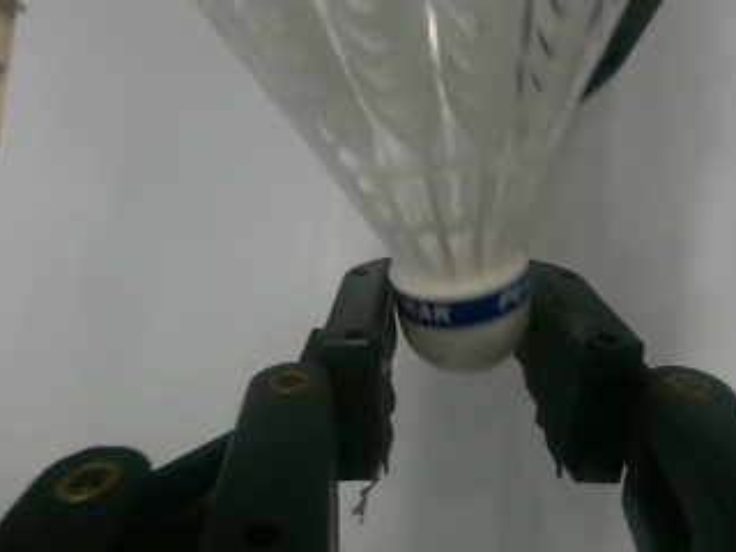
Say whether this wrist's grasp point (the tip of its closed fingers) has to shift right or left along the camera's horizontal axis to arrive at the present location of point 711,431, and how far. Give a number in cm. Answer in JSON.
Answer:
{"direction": "right", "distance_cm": 2.1}

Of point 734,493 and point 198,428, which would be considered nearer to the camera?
point 734,493

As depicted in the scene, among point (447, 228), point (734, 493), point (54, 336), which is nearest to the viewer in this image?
point (734, 493)

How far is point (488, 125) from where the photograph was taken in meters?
0.060

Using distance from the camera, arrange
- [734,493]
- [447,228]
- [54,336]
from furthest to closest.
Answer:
[54,336]
[447,228]
[734,493]

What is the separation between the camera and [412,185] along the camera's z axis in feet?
0.211

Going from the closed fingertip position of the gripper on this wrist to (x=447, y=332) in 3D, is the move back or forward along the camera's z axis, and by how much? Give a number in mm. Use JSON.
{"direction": "back", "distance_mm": 37}

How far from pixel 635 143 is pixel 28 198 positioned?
199mm

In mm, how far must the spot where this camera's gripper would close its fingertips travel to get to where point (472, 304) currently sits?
40

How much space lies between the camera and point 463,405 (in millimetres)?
165

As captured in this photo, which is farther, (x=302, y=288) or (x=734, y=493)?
(x=302, y=288)

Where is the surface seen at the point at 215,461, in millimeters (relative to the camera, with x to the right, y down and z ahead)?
(-19, 23, 64)

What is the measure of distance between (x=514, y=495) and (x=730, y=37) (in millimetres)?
184

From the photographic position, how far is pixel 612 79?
0.559ft

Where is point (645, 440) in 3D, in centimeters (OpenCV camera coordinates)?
(3.6, 2.1, 6.1)

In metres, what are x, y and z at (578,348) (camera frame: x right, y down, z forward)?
(0.029, 0.010, 0.067)

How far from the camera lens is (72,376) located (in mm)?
157

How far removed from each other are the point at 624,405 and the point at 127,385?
143mm

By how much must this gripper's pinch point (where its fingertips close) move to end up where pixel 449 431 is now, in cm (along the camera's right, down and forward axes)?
(0.9, 4.5, 5.3)

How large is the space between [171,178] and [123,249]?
26mm

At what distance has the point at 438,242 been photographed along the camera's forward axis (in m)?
0.069

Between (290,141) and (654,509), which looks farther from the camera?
(290,141)

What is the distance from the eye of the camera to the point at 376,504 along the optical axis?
6.41 inches

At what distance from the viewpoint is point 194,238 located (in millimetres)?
160

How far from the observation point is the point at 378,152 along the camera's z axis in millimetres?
63

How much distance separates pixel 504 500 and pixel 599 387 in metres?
0.118
